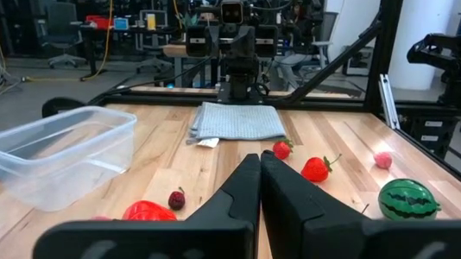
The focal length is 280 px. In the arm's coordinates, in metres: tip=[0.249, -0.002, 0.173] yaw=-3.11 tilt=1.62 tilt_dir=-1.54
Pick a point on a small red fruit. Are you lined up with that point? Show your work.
Small red fruit: at (176, 199)
Going straight down, the gripper lands: below the picture
Offset right in the picture ≈ -0.076 m
Offset up in the picture ≈ 0.224 m
Picture right, in the arm's axes = (cos(yaw), sin(yaw)) = (cos(-3.11), sin(-3.11)) = (-1.000, -0.032)
Picture up, in the arm's axes = (-sin(yaw), cos(yaw)) = (0.032, -1.000)
Move = offset right × picture right + offset up × picture up = -0.076 × (-1.000, -0.032) + 0.224 × (0.032, -1.000) = (0.083, -0.222) m
New position = tip + move = (0.249, -0.002) + (0.083, -0.222) = (0.332, -0.224) m
Length of the move = √(0.083² + (-0.222)²) = 0.237 m
Lined up (within 0.02 m)? 0.237 ≥ 0.02, so no
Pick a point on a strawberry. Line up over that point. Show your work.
Strawberry: at (317, 169)
Going straight down, the gripper lands: below the picture
Offset right in the picture ≈ 0.128 m
Offset up in the picture ≈ 0.289 m
Picture right, in the arm's axes = (cos(yaw), sin(yaw)) = (cos(-3.11), sin(-3.11)) = (-1.000, -0.032)
Picture up, in the arm's axes = (-sin(yaw), cos(yaw)) = (0.032, -1.000)
Move = offset right × picture right + offset up × picture up = 0.128 × (-1.000, -0.032) + 0.289 × (0.032, -1.000) = (-0.119, -0.293) m
New position = tip + move = (0.249, -0.002) + (-0.119, -0.293) = (0.130, -0.295) m
Length of the move = √((-0.119)² + (-0.293)²) = 0.316 m
Lined up before the move (within 0.02 m)? 0.316 ≥ 0.02, so no
